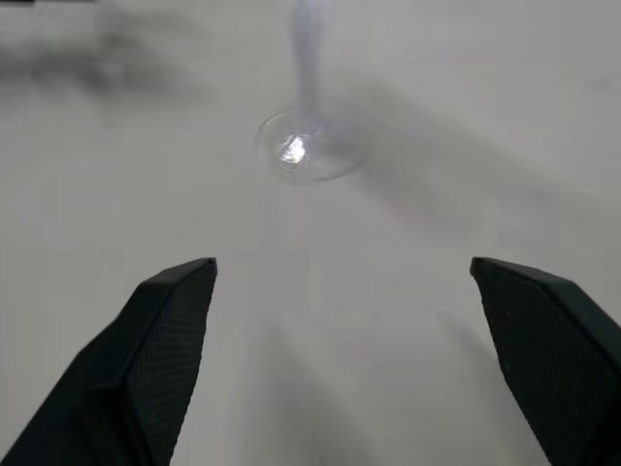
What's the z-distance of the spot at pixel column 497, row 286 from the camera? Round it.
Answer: About 9 cm from the camera.
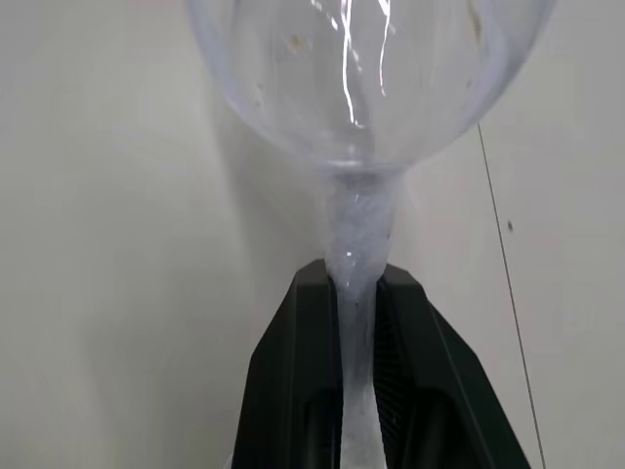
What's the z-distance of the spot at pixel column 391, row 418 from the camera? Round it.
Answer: About 7 cm from the camera.
